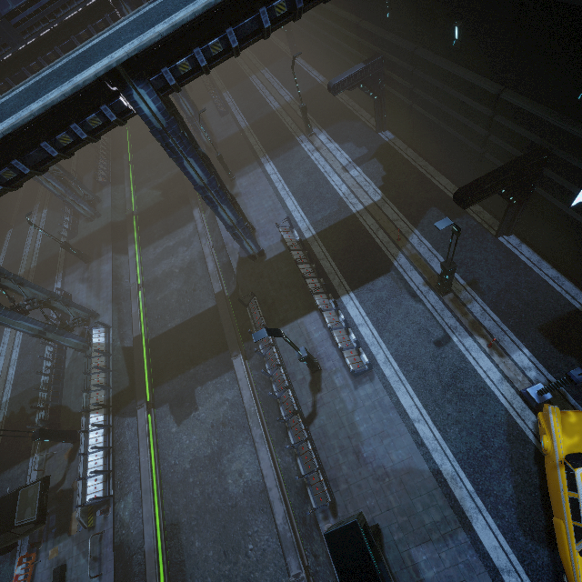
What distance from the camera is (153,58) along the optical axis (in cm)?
998

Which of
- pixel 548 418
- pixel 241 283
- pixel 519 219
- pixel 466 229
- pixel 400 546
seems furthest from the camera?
pixel 241 283

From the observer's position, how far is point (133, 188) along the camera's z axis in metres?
31.6

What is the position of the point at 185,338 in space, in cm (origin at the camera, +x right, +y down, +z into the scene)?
(-726, 327, 1994)

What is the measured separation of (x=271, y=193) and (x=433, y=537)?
846 inches

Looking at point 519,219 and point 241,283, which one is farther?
point 241,283

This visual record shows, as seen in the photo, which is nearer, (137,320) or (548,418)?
(548,418)

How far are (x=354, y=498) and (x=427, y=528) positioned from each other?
9.01 feet

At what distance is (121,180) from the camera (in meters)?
33.1

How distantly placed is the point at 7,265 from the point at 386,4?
40.0 m

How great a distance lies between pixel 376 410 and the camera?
13.2 metres

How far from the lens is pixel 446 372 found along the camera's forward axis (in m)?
13.0

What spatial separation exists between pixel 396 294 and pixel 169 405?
1498 centimetres

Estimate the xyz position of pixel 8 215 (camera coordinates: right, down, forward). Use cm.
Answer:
(-3487, -938, 3594)

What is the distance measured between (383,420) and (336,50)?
88.1 feet

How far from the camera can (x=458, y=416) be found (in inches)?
476

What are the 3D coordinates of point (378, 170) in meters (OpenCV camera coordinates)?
(6.05, -8.31, 20.08)

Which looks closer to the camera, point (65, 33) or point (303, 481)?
point (303, 481)

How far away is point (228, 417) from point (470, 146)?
19.2m

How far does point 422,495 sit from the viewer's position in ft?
37.0

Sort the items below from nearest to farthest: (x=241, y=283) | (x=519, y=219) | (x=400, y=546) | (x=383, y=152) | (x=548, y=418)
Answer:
(x=548, y=418) → (x=400, y=546) → (x=519, y=219) → (x=241, y=283) → (x=383, y=152)

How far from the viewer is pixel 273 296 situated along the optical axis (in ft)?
58.7

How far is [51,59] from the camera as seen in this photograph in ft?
64.7
